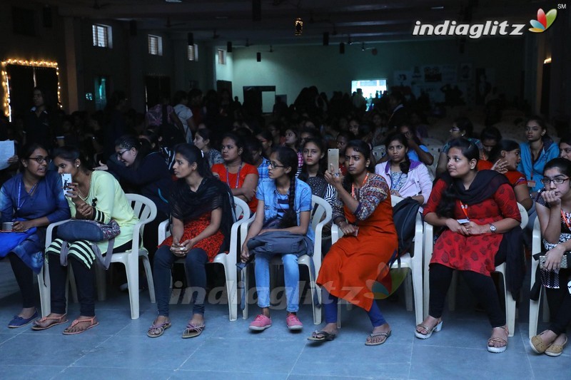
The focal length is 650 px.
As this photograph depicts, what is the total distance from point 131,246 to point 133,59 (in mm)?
12297

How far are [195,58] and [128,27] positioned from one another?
5048 millimetres

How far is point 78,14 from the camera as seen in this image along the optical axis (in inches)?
495

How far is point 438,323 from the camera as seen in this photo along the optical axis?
358 centimetres

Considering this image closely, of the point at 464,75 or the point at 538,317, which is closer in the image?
the point at 538,317

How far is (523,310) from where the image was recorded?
3.88 metres

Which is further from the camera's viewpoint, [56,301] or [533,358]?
[56,301]

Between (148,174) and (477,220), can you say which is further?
(148,174)

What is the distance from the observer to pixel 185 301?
4.25 meters

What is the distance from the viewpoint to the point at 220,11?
13.1 m

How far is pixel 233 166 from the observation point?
15.3 ft

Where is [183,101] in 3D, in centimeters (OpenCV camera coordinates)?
(-131, -114, 842)

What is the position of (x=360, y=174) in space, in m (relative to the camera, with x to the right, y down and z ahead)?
(0.42, -0.09, 3.66)

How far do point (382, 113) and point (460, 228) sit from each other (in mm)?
6121

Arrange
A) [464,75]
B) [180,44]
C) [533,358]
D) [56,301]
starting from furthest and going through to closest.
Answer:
[464,75] → [180,44] → [56,301] → [533,358]

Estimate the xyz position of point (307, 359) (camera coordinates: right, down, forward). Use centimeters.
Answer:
(11, 85, 328)

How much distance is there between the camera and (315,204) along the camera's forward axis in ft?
13.9

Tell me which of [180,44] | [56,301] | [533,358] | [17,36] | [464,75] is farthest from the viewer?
[464,75]

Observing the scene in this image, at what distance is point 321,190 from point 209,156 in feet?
4.35

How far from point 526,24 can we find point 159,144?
477 inches

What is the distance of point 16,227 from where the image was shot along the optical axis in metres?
3.97

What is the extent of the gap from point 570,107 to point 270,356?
10.4 meters

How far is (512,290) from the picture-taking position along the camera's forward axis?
3.40m
